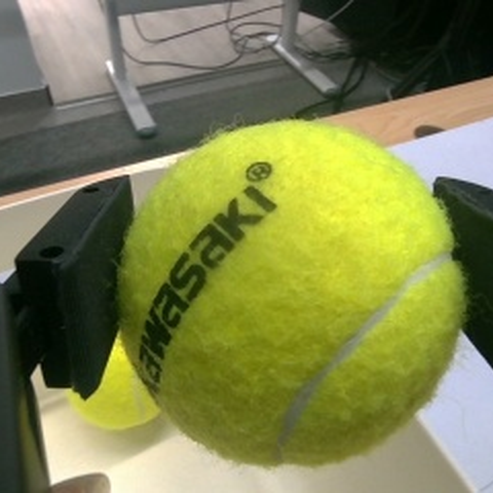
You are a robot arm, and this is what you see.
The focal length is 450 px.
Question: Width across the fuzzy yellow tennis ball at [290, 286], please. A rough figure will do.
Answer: 3 inches

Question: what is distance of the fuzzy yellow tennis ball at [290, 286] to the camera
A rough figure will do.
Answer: 3 inches

